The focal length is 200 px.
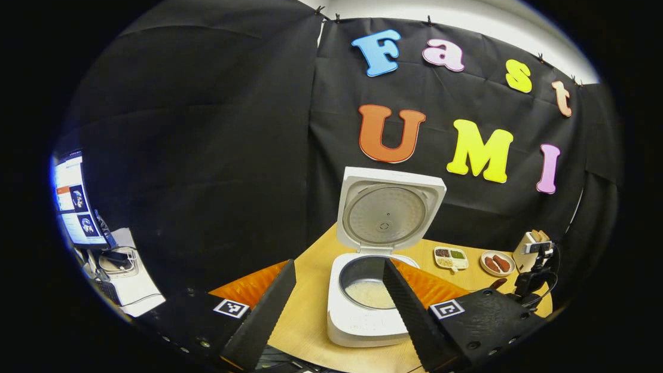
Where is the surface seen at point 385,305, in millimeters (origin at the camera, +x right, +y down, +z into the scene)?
(118, 321, 353)

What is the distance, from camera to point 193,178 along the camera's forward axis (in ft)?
1.743

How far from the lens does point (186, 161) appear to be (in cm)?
49.7

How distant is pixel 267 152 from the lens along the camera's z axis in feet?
2.494

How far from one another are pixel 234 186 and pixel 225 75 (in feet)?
1.579

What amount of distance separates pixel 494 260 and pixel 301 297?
765mm

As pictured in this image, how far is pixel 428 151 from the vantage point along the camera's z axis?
2.533ft

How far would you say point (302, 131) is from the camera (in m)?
0.886

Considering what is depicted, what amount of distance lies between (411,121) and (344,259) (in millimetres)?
723

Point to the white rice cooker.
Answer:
[360, 321]

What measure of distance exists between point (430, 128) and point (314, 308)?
0.890m

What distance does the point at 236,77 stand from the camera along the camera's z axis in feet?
1.760

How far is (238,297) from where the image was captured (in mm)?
83

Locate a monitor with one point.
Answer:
(72, 201)

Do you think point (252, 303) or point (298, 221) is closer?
point (252, 303)

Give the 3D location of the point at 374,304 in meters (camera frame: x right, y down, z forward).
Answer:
(0.093, 0.315, 0.357)

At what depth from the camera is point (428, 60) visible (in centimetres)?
64.7

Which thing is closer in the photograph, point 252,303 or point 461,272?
point 252,303
